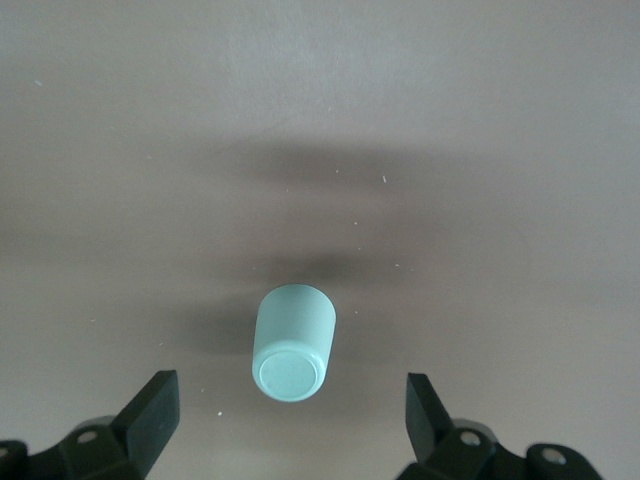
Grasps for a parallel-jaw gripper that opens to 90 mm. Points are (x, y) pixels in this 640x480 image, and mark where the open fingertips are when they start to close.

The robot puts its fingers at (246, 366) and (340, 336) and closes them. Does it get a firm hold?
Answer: Yes

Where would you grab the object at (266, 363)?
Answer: [[242, 339], [339, 351]]

